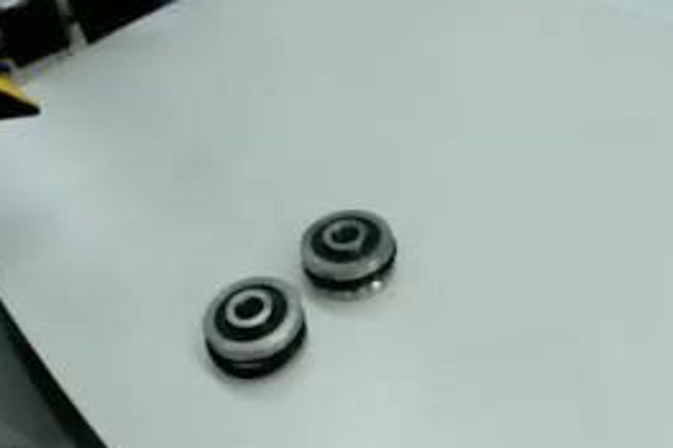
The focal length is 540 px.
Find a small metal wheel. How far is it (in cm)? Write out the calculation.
Location: (257, 316)
Edge pixels: (205, 343), (300, 311)
Apparent span = sqrt((300 - 205)^2 + (343 - 311)^2) = 100 px
Real span: about 4.0 cm
Depth = focal length * real span / apparent span = 540 * 4.0 / 100 = 21.6 cm
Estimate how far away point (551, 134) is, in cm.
27.4
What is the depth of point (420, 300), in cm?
22.3
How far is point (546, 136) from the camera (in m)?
0.275
